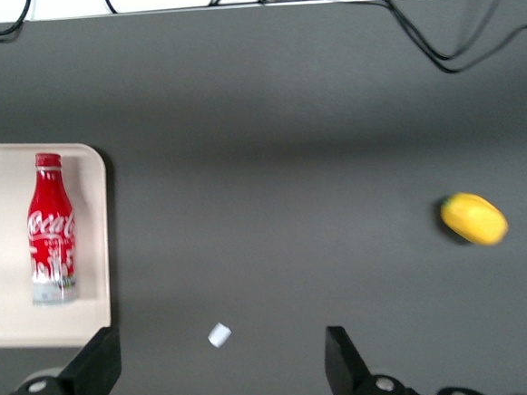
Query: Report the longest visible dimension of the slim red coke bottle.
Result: approx. 18.8 centimeters
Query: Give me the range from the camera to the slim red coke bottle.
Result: approx. 42.3 centimeters
